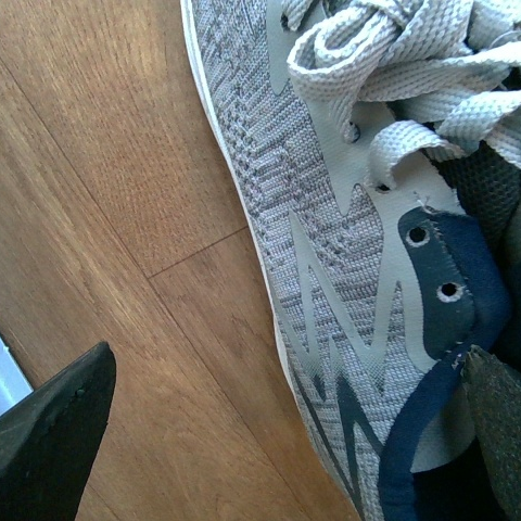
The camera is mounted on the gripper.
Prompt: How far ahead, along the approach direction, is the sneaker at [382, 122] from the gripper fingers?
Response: Approximately 0.5 inches.

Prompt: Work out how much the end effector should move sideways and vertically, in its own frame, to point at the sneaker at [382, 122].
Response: The in-plane displacement from the gripper axis to the sneaker at [382, 122] amounts to 0.7 inches to the right and 2.0 inches up.

